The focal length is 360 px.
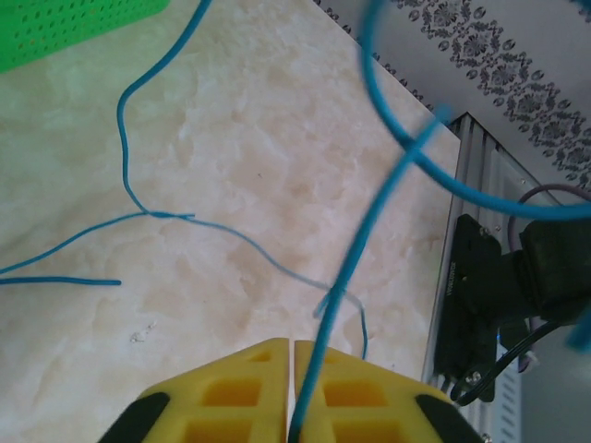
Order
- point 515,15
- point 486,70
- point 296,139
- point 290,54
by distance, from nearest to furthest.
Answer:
1. point 296,139
2. point 290,54
3. point 515,15
4. point 486,70

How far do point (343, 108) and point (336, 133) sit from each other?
0.042 meters

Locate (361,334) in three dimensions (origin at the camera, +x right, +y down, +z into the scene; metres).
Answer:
(0.058, 0.089, 0.293)

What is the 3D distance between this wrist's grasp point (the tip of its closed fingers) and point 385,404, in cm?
3.4

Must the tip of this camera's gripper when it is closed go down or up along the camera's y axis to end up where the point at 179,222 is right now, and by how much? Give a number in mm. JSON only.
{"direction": "up", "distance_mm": 35}

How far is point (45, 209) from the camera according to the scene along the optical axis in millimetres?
210

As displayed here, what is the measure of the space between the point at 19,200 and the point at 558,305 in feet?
1.255

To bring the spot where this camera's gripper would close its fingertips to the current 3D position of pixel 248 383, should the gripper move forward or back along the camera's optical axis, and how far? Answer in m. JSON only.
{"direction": "back", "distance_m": 0.022}

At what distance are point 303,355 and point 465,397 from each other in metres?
0.298

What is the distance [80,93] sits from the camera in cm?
24.9

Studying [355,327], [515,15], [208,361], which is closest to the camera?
[208,361]

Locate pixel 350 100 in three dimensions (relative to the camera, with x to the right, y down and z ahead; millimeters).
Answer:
(70, -142, 413)

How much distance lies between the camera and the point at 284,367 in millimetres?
75

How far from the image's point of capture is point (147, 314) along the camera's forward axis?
0.217m

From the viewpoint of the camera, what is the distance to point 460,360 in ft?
1.075

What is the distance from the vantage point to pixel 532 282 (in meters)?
0.305

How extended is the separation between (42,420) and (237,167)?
201 millimetres

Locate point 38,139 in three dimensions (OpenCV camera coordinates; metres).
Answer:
(-0.156, -0.053, 0.223)

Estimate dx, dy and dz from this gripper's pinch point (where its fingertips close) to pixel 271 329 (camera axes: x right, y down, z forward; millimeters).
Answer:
(-13, 39, 161)

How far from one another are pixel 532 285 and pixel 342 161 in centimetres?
20.0

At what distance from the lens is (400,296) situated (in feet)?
1.090

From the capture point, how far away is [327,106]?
38.6 centimetres

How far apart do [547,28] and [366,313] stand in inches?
17.13

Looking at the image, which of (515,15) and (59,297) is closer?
(59,297)

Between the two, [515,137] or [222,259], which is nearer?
[222,259]

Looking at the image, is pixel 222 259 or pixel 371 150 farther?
pixel 371 150

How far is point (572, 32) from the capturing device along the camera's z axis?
0.443 m
